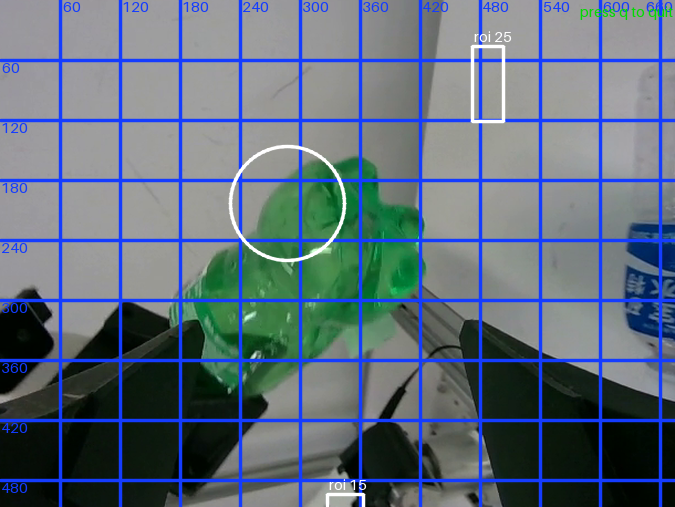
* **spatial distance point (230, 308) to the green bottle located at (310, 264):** 1.8 inches.
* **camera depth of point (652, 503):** 2.4 inches.
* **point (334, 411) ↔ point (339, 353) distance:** 5.3 inches.
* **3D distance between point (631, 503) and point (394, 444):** 15.6 inches.
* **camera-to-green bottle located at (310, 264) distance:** 5.9 inches.
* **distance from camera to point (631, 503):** 2.5 inches.
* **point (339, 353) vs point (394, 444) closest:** Point (394, 444).
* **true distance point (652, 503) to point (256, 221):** 26.0 inches.
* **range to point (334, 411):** 34.6 inches.
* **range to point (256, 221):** 27.2 inches.
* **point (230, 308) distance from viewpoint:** 6.9 inches.
